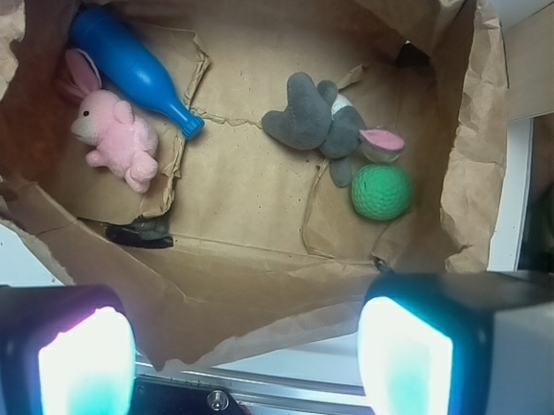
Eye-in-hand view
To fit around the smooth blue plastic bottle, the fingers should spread 3 cm.
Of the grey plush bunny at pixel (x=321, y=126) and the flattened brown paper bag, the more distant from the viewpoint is the flattened brown paper bag.
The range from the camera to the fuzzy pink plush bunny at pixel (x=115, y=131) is 22 cm.
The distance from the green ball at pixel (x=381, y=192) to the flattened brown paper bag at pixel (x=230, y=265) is 12 cm.
